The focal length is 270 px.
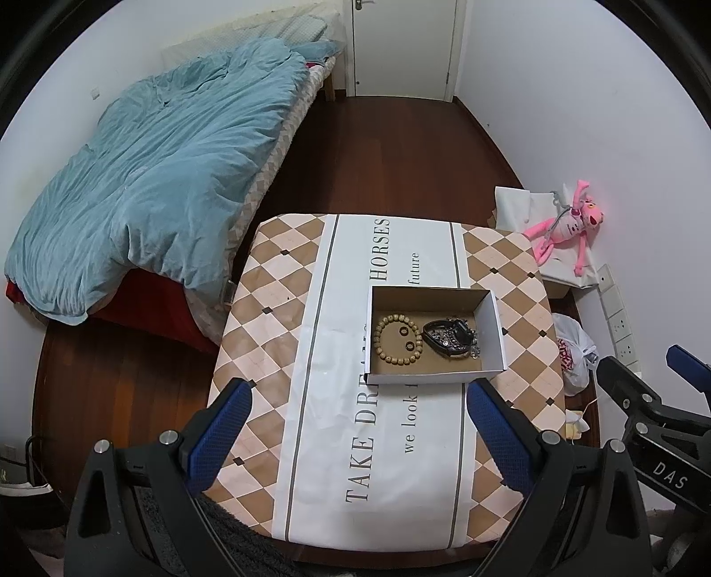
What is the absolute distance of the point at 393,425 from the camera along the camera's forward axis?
0.341 meters

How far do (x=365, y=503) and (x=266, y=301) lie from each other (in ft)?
1.133

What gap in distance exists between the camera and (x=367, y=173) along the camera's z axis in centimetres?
129.5

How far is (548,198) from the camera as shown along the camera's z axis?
2.816ft

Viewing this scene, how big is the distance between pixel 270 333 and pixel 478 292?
12.51 inches

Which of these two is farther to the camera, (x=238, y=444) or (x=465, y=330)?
(x=465, y=330)

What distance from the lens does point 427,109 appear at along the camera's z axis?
176.5cm

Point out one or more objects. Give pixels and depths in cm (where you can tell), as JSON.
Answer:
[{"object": "shallow cardboard box", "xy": [493, 328], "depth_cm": 34.4}, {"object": "tied plastic bag", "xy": [573, 351], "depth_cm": 62.1}, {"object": "blue duvet", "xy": [147, 178], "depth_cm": 37.0}, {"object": "checkered cloth", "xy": [275, 302], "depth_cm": 43.4}, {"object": "wooden bead bracelet", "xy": [383, 331]}, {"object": "pink plush toy", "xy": [566, 226], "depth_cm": 72.0}]

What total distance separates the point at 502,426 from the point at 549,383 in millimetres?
391

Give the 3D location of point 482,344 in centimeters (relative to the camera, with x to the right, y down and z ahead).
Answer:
(18.7, 6.4, 37.5)

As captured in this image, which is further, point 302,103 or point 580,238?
point 302,103

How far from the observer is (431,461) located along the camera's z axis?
1.032ft

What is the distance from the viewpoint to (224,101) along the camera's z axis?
0.639 m

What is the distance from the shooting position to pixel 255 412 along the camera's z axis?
350 mm

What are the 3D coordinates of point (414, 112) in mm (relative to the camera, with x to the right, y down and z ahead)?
(450, -1485, 1725)

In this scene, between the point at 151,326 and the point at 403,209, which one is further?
the point at 403,209

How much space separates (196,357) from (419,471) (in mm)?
837

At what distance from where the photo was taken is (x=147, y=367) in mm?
802
